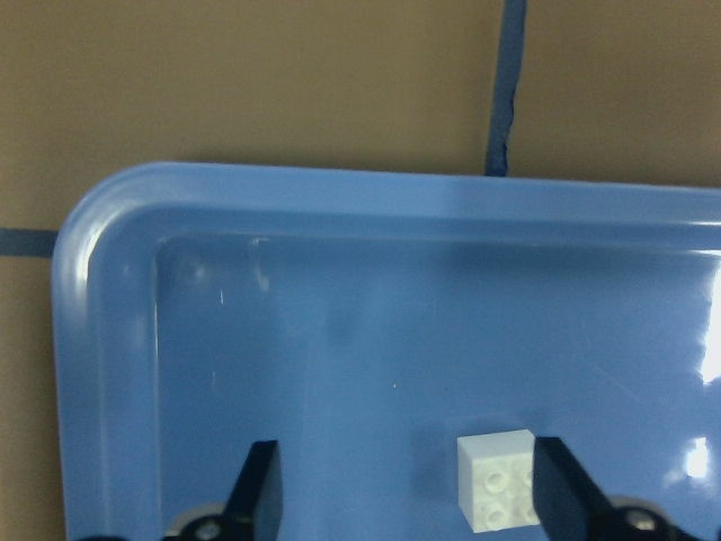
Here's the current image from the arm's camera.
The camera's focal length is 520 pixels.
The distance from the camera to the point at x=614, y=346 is 224 mm.
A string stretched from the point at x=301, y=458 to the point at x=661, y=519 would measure 137 mm.
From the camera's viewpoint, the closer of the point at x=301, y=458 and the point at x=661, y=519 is the point at x=661, y=519.
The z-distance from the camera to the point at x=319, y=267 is 202 mm.
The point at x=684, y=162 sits 217 mm from the camera.
